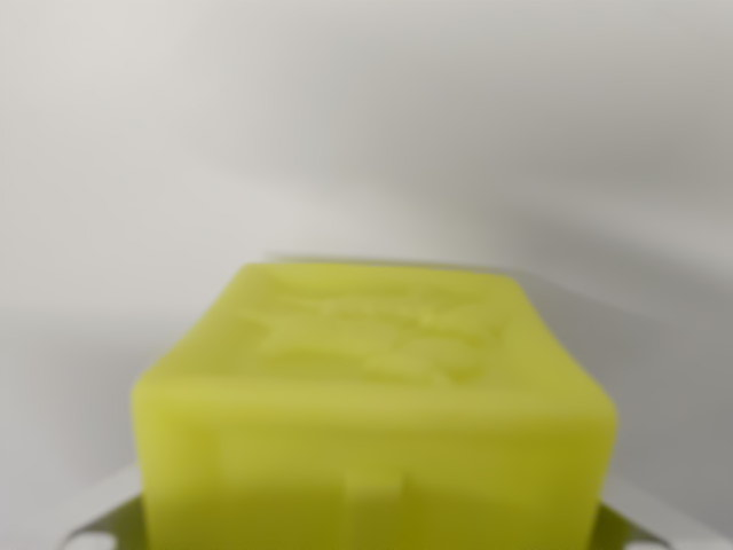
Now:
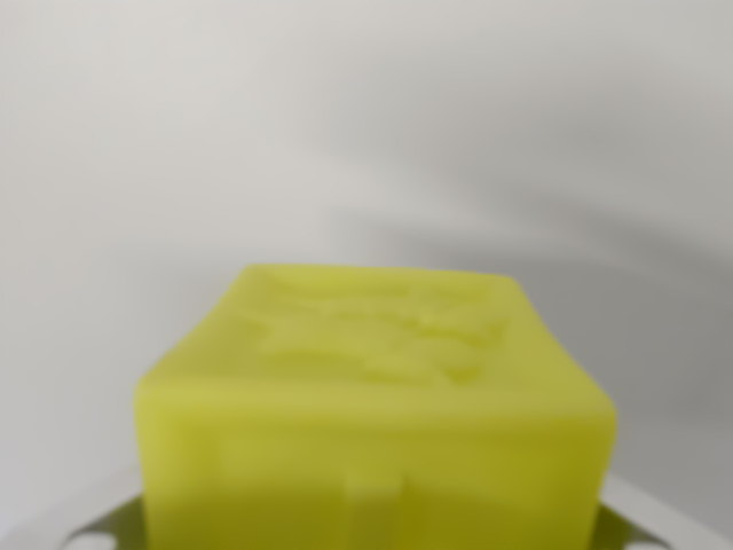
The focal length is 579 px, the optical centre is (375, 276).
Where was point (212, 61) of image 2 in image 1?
[116, 30]
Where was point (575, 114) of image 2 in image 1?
[691, 113]
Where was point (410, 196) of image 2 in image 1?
[431, 240]
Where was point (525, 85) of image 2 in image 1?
[614, 68]
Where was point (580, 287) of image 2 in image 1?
[684, 373]
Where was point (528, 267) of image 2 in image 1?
[608, 345]
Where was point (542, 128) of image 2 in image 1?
[638, 136]
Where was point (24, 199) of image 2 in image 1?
out of view
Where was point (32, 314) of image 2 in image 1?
out of view
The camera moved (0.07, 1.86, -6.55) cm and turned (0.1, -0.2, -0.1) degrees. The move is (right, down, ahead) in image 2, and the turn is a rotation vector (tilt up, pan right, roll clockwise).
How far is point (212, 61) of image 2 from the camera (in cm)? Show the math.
In image 1: (116, 30)
Lens distortion: small
Corrected for the turn = (116, 30) rotated by (-0.1, 0.2, 0.1) degrees = (119, 31)
Disparity in x = 119 - 212 = -93 px
Pixels from centre = 119 - 375 = -256 px
Depth = (focal length * move right - pixels from centre * move ahead) / disparity = (579 * 0.07 - (-256) * (-6.55)) / (-93) = (40.53 - 1676.8) / (-93) = -1636.27 / (-93) = 17.6 cm
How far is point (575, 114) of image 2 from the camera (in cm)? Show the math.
In image 1: (691, 113)
Lens distortion: small
Corrected for the turn = (691, 113) rotated by (-0.1, 0.2, 0.1) degrees = (694, 114)
Disparity in x = 694 - 575 = 119 px
Pixels from centre = 694 - 375 = 319 px
Depth = (focal length * move right - pixels from centre * move ahead) / disparity = (579 * 0.07 - 319 * (-6.55)) / 119 = (40.53 - (-2089.45)) / 119 = 2129.98 / 119 = 17.9 cm
